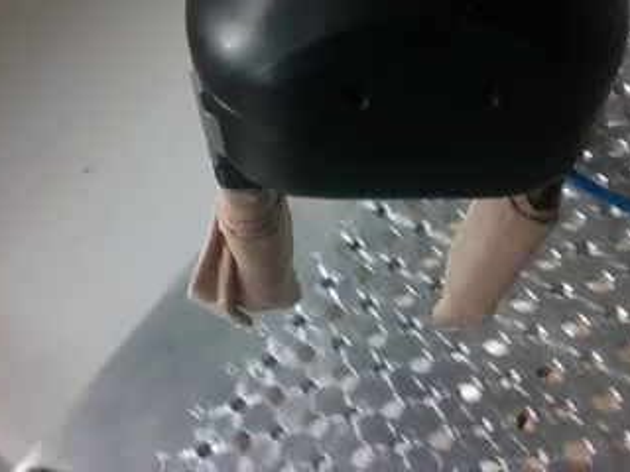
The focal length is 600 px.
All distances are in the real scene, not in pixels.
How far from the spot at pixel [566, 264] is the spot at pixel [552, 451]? Approx. 70 mm
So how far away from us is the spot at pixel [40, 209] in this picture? Approx. 311 mm
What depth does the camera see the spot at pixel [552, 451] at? Approx. 192 mm
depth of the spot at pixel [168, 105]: Approx. 328 mm
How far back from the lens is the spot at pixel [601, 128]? Approx. 251 mm
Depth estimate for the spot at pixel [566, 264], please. Approx. 224 mm
